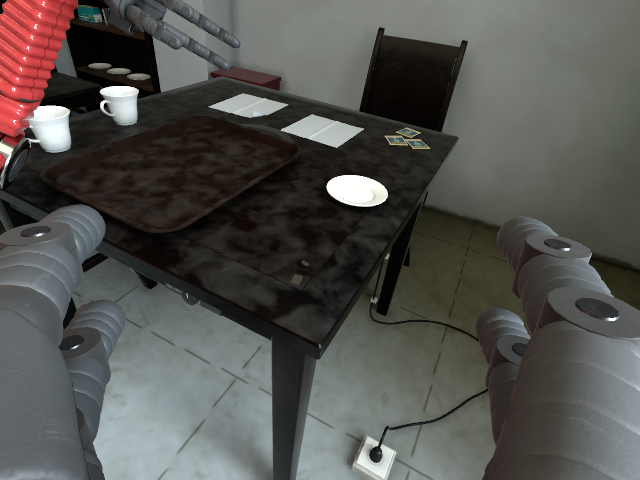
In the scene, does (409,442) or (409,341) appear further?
(409,341)

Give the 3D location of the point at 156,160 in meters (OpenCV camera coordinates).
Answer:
(-0.358, -0.174, 0.827)

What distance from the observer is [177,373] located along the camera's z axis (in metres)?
1.26

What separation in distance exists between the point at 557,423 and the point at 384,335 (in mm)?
1479

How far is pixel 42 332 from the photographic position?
0.217ft

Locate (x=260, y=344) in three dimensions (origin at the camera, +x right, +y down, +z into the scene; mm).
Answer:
(-218, 383, 1383)

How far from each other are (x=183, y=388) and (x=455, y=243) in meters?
1.48

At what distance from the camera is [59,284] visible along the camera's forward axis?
0.09 meters

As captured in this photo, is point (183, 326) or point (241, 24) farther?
point (241, 24)

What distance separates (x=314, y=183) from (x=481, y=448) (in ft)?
3.19

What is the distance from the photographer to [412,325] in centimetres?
152.4

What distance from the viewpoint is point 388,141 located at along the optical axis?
1.04m

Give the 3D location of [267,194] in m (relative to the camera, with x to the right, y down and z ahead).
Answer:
(-0.106, -0.092, 0.761)

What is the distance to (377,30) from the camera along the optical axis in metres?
1.91

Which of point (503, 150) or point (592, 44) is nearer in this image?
point (592, 44)

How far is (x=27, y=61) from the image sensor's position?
1.815ft

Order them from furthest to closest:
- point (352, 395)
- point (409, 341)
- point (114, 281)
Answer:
1. point (114, 281)
2. point (409, 341)
3. point (352, 395)

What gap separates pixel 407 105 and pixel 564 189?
2.986 feet

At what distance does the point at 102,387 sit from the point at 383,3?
2129 millimetres

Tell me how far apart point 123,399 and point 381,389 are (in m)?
0.83

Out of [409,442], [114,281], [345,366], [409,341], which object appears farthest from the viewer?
[114,281]

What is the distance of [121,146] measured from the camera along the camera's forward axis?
0.84 meters

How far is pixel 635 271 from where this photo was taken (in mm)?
1961
